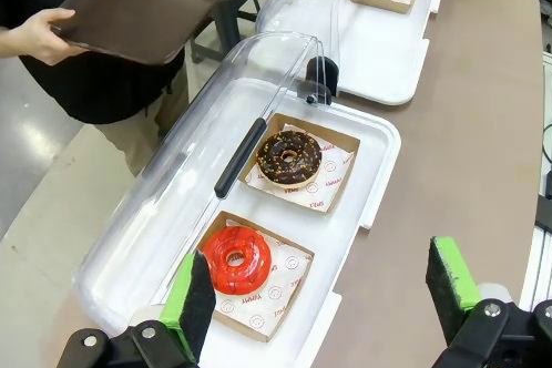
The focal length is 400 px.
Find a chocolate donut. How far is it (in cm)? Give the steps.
Pixel: (289, 156)
Edges: (269, 179), (310, 137)
Apparent span = sqrt((310 - 269)^2 + (179 - 137)^2) = 59 px
Actual span ≈ 9.3 cm
Distance = focal length * actual span / apparent span = 400 * 9.3 / 59 = 63.1 cm
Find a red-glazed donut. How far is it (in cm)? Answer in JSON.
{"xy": [235, 243], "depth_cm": 51.7}
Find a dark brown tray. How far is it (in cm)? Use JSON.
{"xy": [140, 8], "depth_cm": 53.4}
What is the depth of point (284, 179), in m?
0.58
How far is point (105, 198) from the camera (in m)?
1.61
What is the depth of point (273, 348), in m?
0.45
